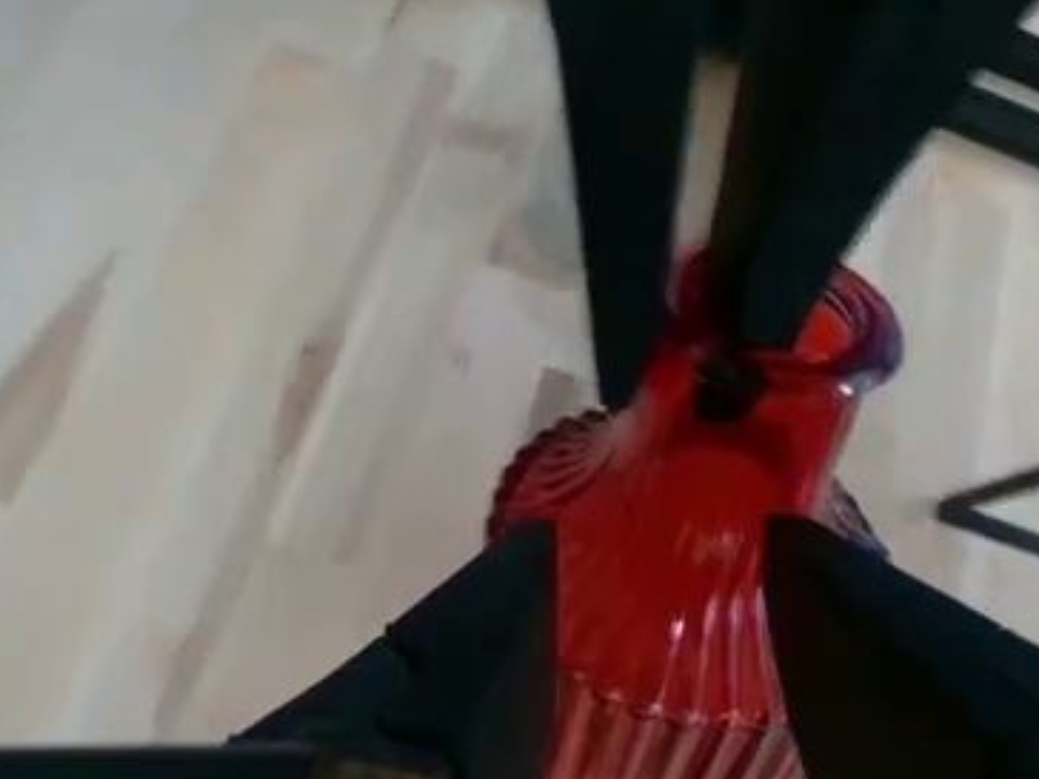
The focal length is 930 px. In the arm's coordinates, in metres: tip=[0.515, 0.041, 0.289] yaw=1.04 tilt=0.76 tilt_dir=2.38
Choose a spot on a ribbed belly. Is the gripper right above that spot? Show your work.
Ribbed belly: at (657, 592)
Spot straight below the gripper: (682, 550)
Offset right in the picture ≈ -0.002 m
Offset up in the picture ≈ -0.004 m
Picture right, in the arm's axes = (cos(yaw), sin(yaw)) = (cos(1.04), sin(1.04)) = (0.506, 0.862)
Picture up, in the arm's axes = (-sin(yaw), cos(yaw)) = (-0.862, 0.506)
Move = offset right * picture right + offset up * picture up = -0.002 * (0.506, 0.862) + (-0.004) * (-0.862, 0.506) = (0.002, -0.004) m
New position = tip + move = (0.515, 0.041) + (0.002, -0.004) = (0.517, 0.037) m
Distance to move = sqrt(0.002^2 + (-0.004)^2) = 0.004 m
Lined up (within 0.02 m)? 0.004 < 0.02, so yes
